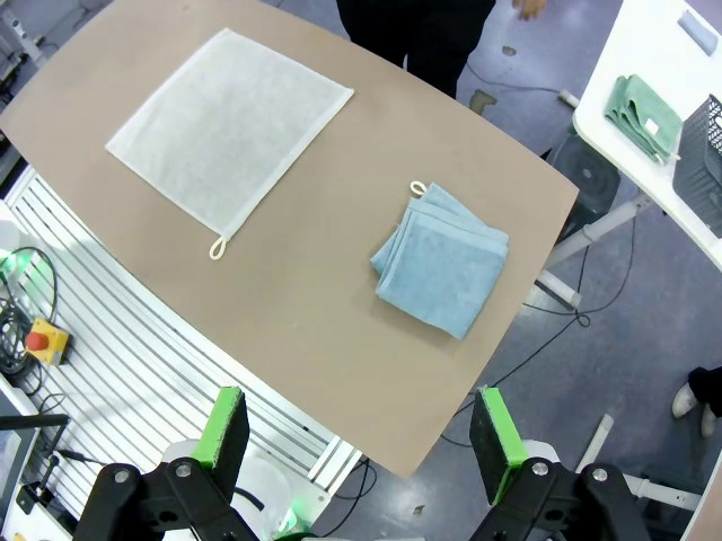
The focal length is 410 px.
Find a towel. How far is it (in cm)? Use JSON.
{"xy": [440, 265], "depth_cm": 61.0}
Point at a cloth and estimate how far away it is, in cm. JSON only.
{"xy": [221, 130], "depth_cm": 66.2}
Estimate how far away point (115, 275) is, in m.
0.729
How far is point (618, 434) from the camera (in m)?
1.443
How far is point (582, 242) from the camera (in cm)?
114.3
